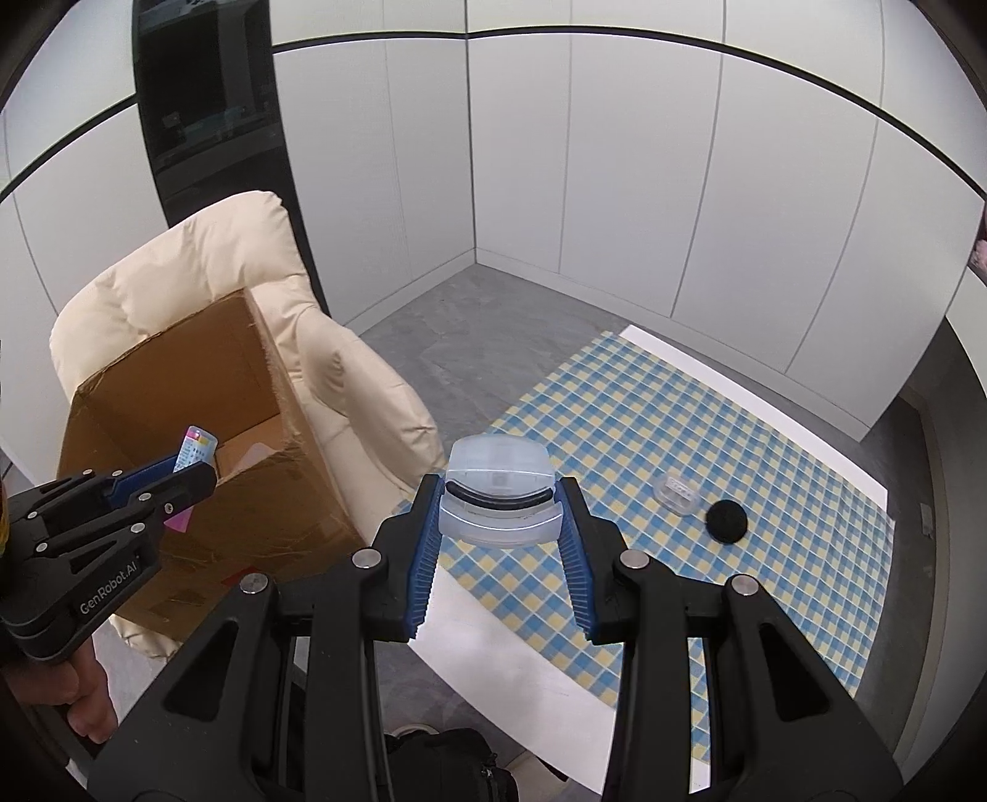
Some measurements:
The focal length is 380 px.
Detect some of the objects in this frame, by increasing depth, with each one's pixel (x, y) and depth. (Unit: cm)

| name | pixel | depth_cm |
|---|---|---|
| cardboard box | [274, 509] | 25.2 |
| black round lid | [726, 520] | 34.4 |
| small clear plastic box | [682, 496] | 36.4 |
| cream padded chair | [377, 438] | 43.8 |

